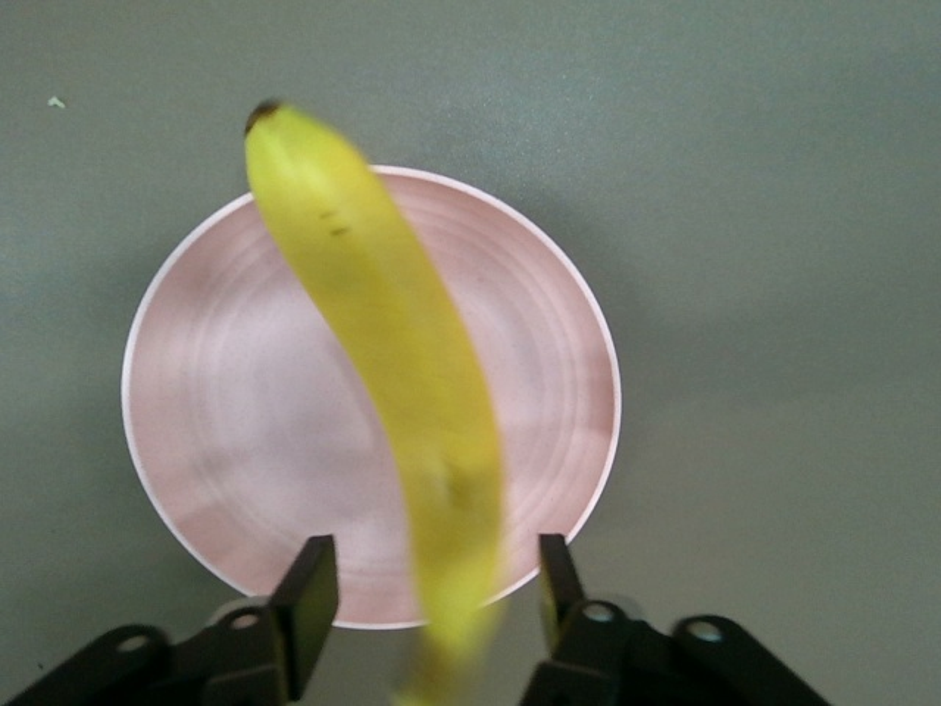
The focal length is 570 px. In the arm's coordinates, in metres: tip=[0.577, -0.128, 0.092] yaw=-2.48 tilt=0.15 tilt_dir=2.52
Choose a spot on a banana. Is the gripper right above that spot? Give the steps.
Banana: at (331, 216)
Where the gripper would land: (437, 480)
Offset right in the picture ≈ -0.030 m
Offset up in the picture ≈ 0.097 m
Picture right, in the arm's axes = (cos(yaw), sin(yaw)) = (cos(-2.48), sin(-2.48)) = (-0.789, -0.614)
Picture up, in the arm's axes = (-sin(yaw), cos(yaw)) = (0.614, -0.789)
Move = offset right × picture right + offset up × picture up = -0.030 × (-0.789, -0.614) + 0.097 × (0.614, -0.789) = (0.083, -0.058) m
New position = tip + move = (0.577, -0.128) + (0.083, -0.058) = (0.660, -0.186) m
Length of the move = √(0.083² + (-0.058)²) = 0.101 m
Lined up (within 0.02 m)? 0.101 ≥ 0.02, so no
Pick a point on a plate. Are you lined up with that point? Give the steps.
Plate: at (256, 440)
Where the gripper would land: (437, 480)
Offset right in the picture ≈ -0.078 m
Offset up in the picture ≈ 0.002 m
Picture right, in the arm's axes = (cos(yaw), sin(yaw)) = (cos(-2.48), sin(-2.48)) = (-0.789, -0.614)
Picture up, in the arm's axes = (-sin(yaw), cos(yaw)) = (0.614, -0.789)
Move = offset right × picture right + offset up × picture up = -0.078 × (-0.789, -0.614) + 0.002 × (0.614, -0.789) = (0.063, 0.046) m
New position = tip + move = (0.577, -0.128) + (0.063, 0.046) = (0.640, -0.082) m
Length of the move = √(0.063² + 0.046²) = 0.078 m
Lined up (within 0.02 m)? 0.078 ≥ 0.02, so no
